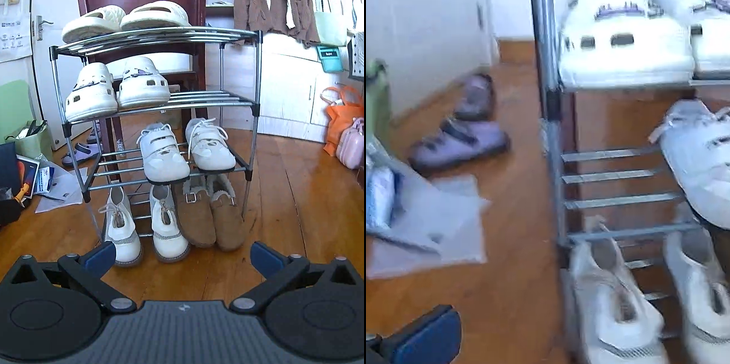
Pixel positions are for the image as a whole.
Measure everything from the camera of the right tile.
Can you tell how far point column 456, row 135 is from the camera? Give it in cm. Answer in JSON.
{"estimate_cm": 117.4}

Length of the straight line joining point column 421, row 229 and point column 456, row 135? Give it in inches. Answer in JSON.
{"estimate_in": 13.8}

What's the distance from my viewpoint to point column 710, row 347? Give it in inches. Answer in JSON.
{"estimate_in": 20.7}

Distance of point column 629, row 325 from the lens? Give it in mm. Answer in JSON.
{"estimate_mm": 536}

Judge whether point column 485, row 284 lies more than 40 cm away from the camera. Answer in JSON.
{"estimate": true}

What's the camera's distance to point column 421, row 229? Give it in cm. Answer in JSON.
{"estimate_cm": 90.1}

